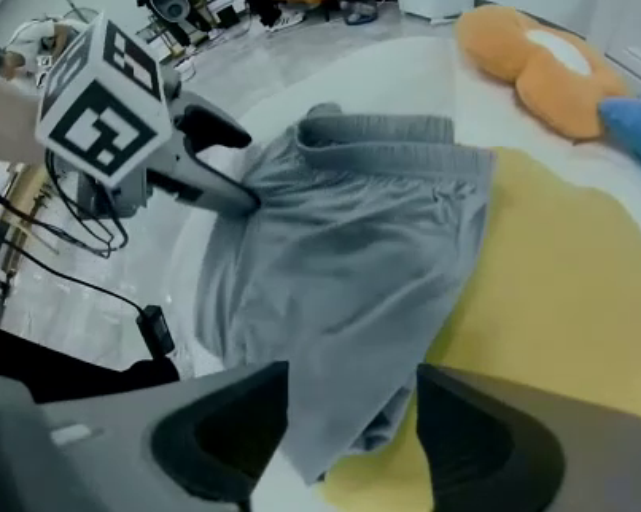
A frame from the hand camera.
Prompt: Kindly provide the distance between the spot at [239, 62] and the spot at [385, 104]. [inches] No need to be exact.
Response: 59 inches

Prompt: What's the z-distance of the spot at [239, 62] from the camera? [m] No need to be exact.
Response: 1.20 metres

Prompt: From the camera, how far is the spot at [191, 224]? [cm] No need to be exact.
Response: 31 centimetres

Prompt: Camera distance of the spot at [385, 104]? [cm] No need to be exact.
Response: 25 centimetres

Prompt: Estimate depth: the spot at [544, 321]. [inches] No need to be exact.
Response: 4 inches

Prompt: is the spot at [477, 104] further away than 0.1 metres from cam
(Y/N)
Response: Y

